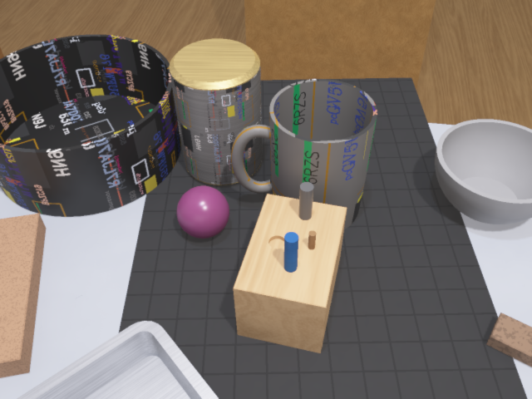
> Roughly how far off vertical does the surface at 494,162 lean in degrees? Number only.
36
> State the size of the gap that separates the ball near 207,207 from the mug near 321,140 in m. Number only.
0.017
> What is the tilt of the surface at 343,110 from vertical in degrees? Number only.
0
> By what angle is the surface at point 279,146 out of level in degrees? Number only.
89
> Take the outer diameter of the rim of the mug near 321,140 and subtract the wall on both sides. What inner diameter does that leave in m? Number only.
0.074
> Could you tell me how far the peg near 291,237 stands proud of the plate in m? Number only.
0.030
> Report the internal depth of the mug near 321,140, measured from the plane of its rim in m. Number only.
0.095
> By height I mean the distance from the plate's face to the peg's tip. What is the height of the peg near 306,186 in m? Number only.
0.029
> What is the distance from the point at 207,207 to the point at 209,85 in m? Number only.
0.094
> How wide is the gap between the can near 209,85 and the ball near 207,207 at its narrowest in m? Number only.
0.029
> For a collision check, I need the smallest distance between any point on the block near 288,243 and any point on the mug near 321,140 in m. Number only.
0.014
